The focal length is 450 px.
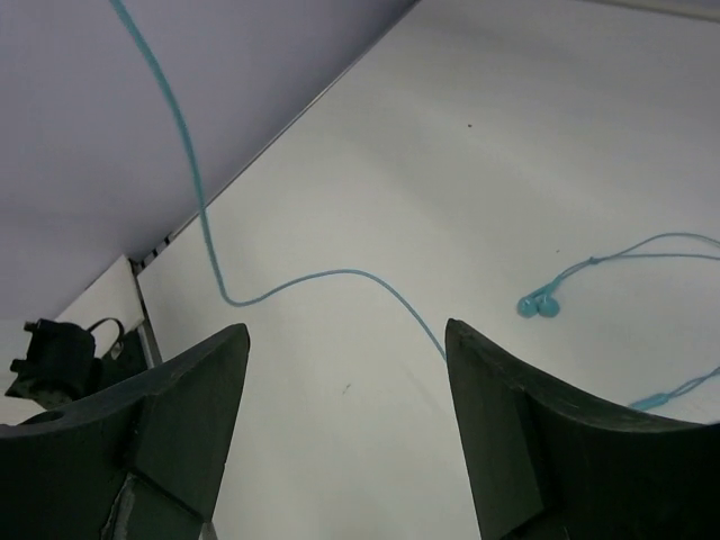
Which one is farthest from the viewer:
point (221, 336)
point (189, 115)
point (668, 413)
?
point (189, 115)

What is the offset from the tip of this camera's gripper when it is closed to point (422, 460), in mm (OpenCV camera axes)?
(54, 133, 212)

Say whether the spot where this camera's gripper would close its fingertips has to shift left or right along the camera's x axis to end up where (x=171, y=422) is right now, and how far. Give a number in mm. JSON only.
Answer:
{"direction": "left", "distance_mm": 33}

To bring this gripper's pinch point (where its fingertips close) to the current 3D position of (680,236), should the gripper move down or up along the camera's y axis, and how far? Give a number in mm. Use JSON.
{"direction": "up", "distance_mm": 48}

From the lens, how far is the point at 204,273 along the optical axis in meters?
0.635

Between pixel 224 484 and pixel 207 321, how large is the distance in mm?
212

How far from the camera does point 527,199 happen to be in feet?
1.420

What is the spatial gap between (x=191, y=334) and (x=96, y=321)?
236mm

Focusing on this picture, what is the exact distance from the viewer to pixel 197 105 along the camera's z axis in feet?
2.244

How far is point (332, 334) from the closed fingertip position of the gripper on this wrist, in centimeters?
32.4

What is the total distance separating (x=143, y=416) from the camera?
0.078m

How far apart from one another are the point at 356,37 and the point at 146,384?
0.773 meters

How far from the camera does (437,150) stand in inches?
20.73

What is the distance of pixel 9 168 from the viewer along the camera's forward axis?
2.013ft

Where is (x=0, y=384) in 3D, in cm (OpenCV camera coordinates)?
(-58.5, 17.9, 71.1)

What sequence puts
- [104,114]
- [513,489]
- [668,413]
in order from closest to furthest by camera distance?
1. [513,489]
2. [668,413]
3. [104,114]

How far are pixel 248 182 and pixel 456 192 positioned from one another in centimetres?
35.8

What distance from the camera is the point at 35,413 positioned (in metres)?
0.650

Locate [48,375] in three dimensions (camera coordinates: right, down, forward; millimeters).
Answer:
(-326, 106, 457)

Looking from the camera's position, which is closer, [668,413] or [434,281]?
[668,413]

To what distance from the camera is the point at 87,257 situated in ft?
2.410

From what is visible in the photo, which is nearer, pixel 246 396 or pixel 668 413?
pixel 668 413

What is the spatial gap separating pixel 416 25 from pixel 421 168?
303mm

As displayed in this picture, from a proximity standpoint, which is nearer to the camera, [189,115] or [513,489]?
[513,489]

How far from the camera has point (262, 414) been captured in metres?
0.462

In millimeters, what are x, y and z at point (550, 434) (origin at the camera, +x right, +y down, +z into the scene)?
(29, 24, 67)

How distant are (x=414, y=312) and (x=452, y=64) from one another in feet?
1.184
